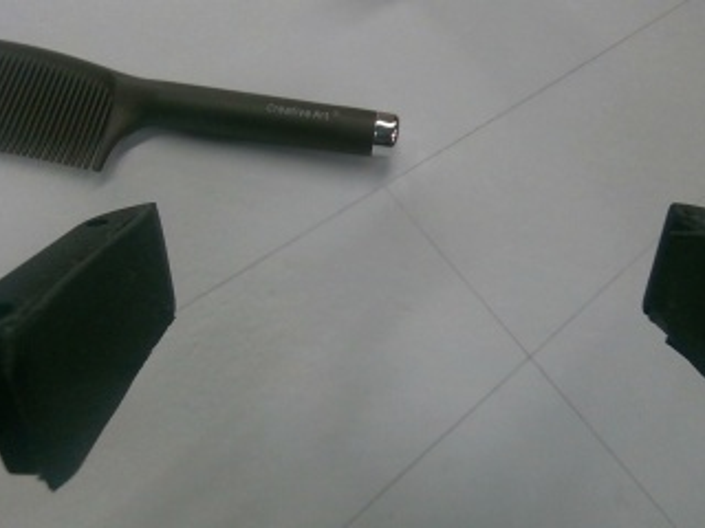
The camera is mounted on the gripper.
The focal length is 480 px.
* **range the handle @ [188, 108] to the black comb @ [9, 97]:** 2.7 inches
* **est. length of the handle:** 4.0 inches
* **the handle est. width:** 0.7 inches
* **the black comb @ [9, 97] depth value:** 7.4 inches
